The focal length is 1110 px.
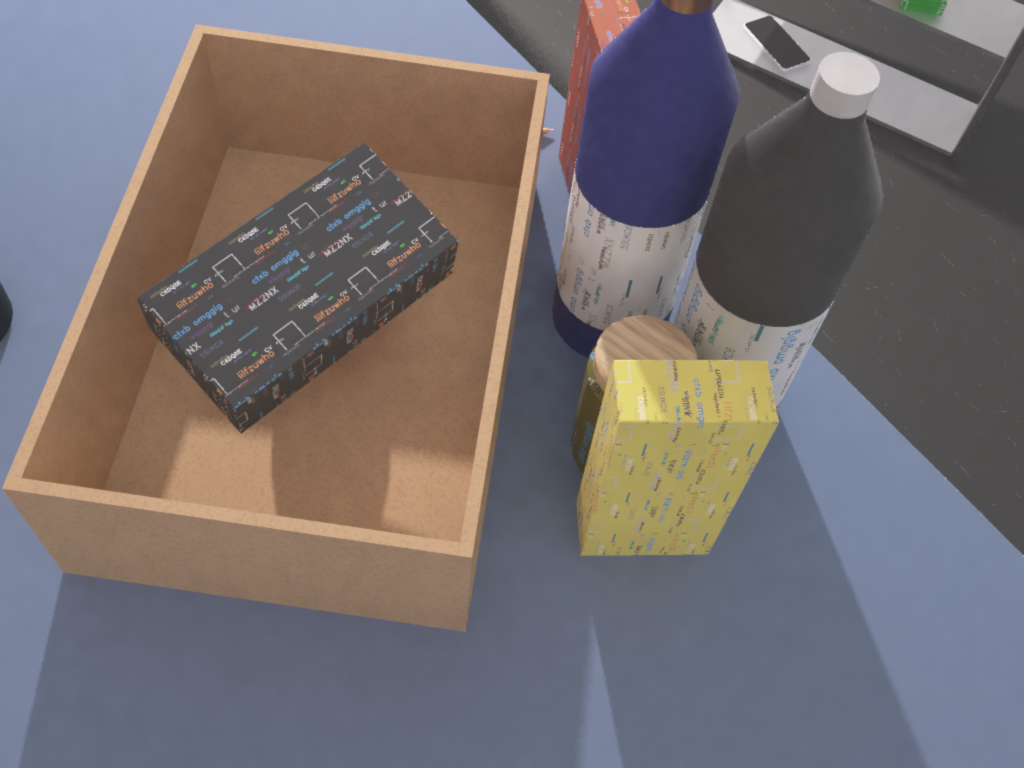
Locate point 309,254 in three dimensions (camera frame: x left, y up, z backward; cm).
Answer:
(12.6, 8.1, -69.5)

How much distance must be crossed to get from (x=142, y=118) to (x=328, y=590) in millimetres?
464

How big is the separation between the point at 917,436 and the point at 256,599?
4.583ft

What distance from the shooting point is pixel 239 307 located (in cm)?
67.6

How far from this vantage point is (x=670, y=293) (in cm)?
76.9

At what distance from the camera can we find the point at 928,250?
204.3 cm

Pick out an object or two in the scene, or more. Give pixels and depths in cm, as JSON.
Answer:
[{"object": "box", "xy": [299, 285], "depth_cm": 68.7}]

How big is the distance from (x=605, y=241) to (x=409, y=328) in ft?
0.60

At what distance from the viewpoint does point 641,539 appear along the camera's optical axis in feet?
2.36

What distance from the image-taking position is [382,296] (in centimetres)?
69.2

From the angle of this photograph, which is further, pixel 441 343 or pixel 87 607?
pixel 441 343

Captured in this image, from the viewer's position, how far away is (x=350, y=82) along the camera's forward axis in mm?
828

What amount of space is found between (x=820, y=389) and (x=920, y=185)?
1468mm

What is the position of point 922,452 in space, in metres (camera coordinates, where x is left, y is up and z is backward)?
(-0.669, -0.112, -1.815)

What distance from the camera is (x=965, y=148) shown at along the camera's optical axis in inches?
86.10

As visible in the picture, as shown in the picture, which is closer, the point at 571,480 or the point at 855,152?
the point at 855,152

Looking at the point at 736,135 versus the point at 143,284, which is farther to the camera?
the point at 736,135

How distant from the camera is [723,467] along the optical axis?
637 millimetres
